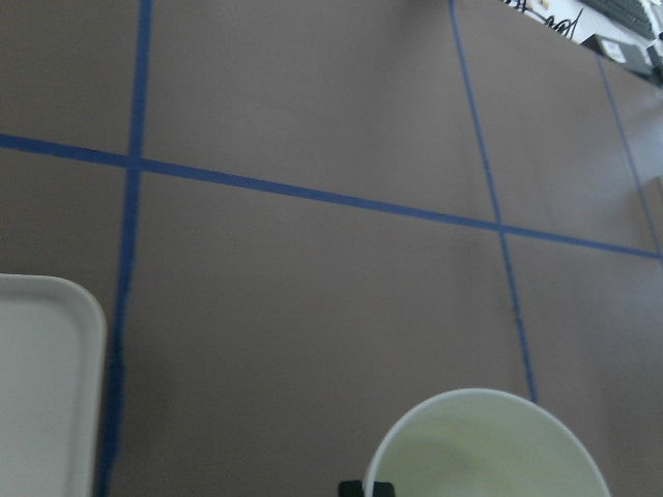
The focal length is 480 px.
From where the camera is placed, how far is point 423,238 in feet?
1.798

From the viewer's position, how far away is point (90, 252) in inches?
12.69

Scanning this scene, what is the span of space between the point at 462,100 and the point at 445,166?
0.450ft

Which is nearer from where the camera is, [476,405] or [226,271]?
[476,405]

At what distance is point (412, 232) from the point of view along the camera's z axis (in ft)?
1.769

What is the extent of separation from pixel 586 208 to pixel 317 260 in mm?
563

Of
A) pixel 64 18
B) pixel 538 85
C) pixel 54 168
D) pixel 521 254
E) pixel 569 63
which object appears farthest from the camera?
pixel 569 63

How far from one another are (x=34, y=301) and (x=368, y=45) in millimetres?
472

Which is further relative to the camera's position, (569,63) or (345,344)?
(569,63)

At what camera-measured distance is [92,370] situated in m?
0.300

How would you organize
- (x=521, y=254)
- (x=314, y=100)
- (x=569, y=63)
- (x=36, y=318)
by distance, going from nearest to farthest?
(x=36, y=318)
(x=314, y=100)
(x=521, y=254)
(x=569, y=63)

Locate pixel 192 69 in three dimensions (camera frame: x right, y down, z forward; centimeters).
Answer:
(-12.1, -15.8, 41.8)

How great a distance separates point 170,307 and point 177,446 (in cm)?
9.5

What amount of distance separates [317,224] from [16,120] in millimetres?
247

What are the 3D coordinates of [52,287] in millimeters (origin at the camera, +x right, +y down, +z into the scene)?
(-175, 23, 301)

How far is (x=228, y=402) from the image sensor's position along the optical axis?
0.351m

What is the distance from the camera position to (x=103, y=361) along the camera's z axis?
308 millimetres

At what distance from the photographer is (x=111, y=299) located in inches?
12.68

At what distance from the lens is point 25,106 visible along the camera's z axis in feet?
1.061

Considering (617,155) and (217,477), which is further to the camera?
(617,155)

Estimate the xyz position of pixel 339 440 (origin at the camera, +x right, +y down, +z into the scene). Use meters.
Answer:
(0.006, 0.158, 0.402)

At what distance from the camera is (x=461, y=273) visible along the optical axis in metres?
0.573

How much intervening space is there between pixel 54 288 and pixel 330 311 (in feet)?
0.725
